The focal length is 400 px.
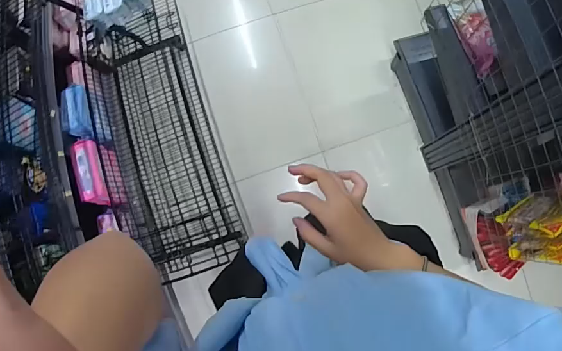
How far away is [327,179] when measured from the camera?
1.463 ft

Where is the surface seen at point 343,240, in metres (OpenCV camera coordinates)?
(0.066, 0.070, 0.413)

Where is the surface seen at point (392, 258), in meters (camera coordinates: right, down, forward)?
(0.116, 0.091, 0.402)

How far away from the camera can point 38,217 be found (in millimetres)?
836

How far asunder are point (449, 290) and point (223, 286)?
495 mm

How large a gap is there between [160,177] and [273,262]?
28.35 inches

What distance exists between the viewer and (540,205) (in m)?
0.847

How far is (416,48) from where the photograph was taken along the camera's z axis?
129.9cm

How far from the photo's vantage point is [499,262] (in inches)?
43.90

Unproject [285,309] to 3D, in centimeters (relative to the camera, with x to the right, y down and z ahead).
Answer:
(0.2, 11.5, 32.7)

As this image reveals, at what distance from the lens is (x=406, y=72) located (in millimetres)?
1343

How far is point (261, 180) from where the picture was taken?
1518 mm

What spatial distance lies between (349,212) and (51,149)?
906 millimetres

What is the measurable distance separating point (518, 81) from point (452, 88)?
36.3 cm

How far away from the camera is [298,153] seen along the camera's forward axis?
1449mm

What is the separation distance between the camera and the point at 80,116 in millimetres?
1131

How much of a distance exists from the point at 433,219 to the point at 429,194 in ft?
0.326
